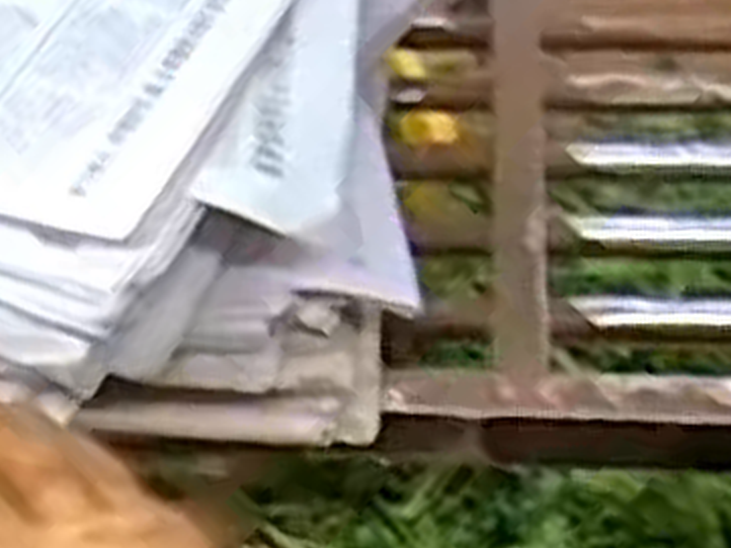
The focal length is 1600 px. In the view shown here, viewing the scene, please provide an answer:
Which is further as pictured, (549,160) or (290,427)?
(549,160)

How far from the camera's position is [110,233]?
643 mm

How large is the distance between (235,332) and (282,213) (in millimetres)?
58

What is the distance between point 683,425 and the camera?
0.739 metres

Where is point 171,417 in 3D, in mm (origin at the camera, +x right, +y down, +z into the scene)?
(-85, 63, 698)

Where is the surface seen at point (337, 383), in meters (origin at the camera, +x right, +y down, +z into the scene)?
(-0.013, 0.048, 0.712)

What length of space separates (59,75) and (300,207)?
4.96 inches

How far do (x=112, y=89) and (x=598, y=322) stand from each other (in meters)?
0.271

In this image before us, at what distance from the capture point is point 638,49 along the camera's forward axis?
98.6 centimetres

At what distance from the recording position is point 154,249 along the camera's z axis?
645 mm

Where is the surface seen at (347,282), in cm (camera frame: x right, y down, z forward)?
(-0.9, 0.4, 73.4)

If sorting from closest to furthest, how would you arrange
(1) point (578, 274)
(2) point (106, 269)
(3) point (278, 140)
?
(2) point (106, 269)
(3) point (278, 140)
(1) point (578, 274)

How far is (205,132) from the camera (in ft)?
2.236

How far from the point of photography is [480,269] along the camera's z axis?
814mm

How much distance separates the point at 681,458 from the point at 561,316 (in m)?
0.091

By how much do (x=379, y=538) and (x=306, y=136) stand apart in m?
1.038

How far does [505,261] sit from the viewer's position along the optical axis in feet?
2.674

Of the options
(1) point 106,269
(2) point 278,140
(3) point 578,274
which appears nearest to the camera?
(1) point 106,269

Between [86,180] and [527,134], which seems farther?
[527,134]

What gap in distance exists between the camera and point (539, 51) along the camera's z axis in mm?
969

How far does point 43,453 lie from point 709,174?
19.70 inches

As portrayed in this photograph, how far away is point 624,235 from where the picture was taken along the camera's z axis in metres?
0.858

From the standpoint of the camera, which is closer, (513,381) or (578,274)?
(513,381)
